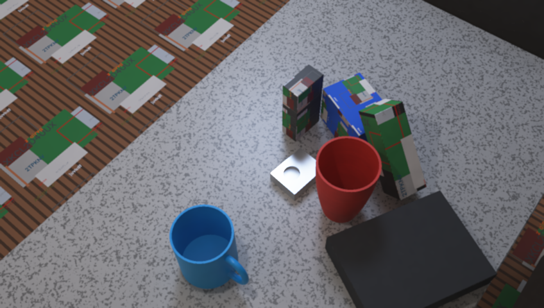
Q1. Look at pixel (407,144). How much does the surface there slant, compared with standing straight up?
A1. 42°

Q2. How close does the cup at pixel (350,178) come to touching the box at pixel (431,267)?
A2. 0.016 m

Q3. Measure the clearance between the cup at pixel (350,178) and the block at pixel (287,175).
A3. 0.025 m

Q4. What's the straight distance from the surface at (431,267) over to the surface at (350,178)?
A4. 0.180 m

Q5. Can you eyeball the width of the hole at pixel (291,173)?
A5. 0.027 m

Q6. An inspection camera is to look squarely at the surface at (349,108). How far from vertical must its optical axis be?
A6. 0°

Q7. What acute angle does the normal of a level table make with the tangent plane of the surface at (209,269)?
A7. 0°

